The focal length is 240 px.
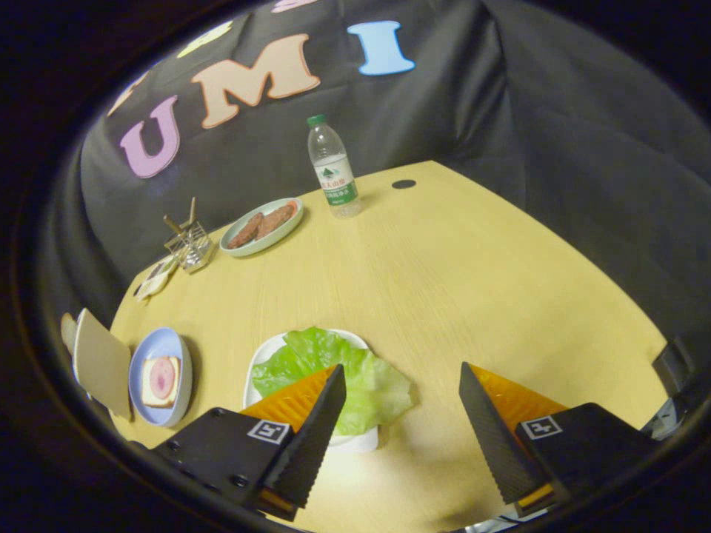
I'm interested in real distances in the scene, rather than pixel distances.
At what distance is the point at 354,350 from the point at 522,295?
0.199 m

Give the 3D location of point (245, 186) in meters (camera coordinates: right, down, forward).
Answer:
(-0.382, -0.304, 0.718)

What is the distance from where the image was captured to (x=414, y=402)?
177mm

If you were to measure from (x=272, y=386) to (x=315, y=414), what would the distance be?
151 millimetres

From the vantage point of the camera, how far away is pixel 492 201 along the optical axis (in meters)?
0.412

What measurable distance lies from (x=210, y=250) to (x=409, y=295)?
50.9cm

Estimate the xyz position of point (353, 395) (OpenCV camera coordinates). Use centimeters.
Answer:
(-0.7, 12.6, 18.2)

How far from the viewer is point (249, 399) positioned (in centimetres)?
20.5

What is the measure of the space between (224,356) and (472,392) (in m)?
0.314

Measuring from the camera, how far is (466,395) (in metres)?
0.113

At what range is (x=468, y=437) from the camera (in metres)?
0.134

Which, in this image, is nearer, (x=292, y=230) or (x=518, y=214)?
(x=518, y=214)

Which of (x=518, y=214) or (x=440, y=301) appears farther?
(x=518, y=214)

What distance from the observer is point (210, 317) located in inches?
14.04

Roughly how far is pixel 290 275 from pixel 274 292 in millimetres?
44

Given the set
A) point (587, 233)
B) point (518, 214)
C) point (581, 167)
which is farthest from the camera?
point (587, 233)

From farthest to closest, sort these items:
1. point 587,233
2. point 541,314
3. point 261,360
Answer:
point 587,233
point 261,360
point 541,314

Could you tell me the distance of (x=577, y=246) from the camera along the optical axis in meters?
0.542

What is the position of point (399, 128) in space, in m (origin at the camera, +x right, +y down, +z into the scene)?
(0.111, -0.500, 0.640)

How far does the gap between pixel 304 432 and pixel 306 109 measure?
2.698 feet

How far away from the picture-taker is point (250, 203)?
761mm

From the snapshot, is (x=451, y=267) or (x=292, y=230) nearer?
(x=451, y=267)

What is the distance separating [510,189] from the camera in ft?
2.526
